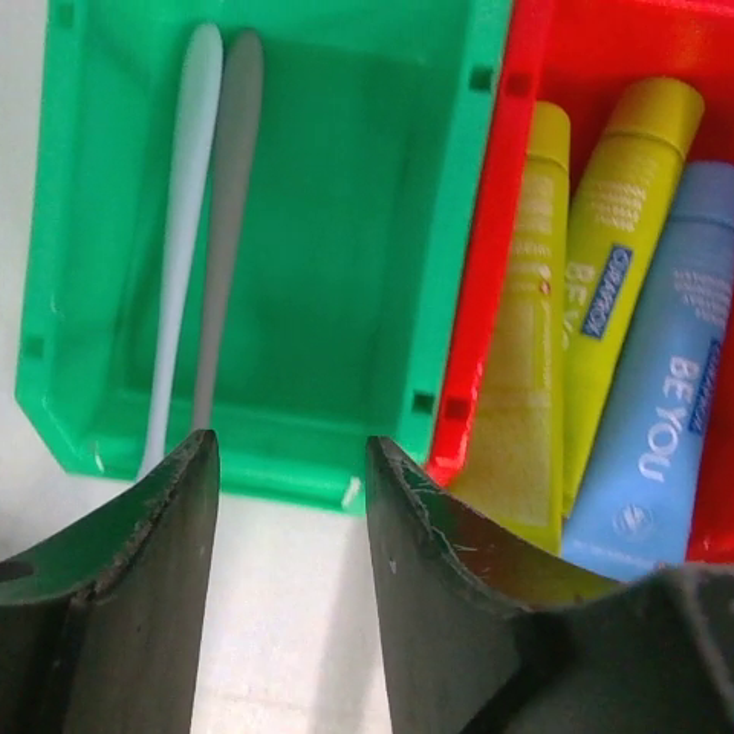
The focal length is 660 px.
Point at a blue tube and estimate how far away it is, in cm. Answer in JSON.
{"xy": [632, 516], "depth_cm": 22.2}
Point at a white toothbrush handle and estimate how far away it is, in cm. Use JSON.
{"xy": [204, 57], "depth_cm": 23.3}
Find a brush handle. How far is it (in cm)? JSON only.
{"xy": [245, 61], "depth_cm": 23.5}
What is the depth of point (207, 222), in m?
0.25
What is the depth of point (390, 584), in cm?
10.8
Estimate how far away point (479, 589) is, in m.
0.06
